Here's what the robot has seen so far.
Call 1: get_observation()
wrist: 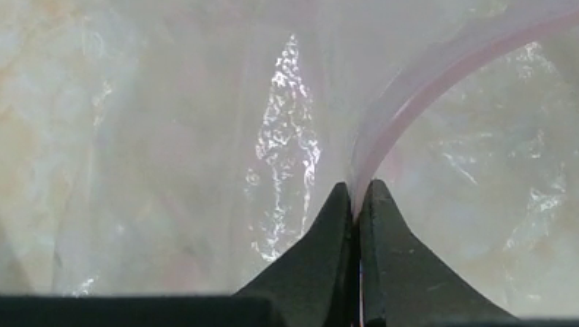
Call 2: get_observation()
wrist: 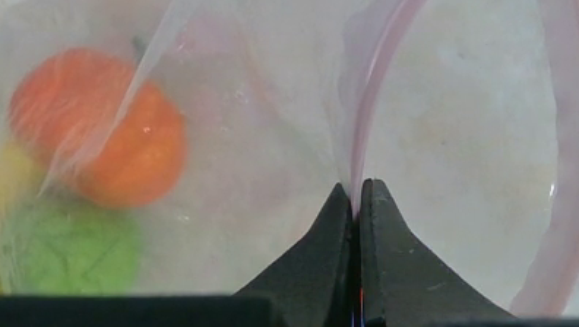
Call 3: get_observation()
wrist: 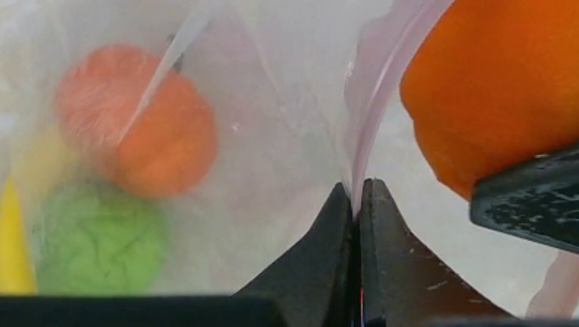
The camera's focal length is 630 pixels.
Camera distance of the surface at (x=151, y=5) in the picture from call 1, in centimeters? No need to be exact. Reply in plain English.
The estimated depth of the surface at (x=151, y=5) in the picture from call 1 from the camera is 40cm.
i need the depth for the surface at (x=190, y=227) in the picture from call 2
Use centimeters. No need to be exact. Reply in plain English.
Relative to the camera, the surface at (x=190, y=227) in the picture from call 2 sits at a depth of 39cm.
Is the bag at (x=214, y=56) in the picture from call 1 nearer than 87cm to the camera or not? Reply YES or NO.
YES
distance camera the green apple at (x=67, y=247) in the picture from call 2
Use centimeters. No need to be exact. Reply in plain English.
Looking through the camera, the green apple at (x=67, y=247) in the picture from call 2 is about 38cm away.
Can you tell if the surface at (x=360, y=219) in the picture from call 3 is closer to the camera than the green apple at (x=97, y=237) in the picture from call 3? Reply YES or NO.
YES
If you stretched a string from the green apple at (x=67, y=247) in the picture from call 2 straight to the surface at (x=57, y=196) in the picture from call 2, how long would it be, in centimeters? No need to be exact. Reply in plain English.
Measured in 3D, the distance from the green apple at (x=67, y=247) in the picture from call 2 to the surface at (x=57, y=196) in the picture from call 2 is 3cm.
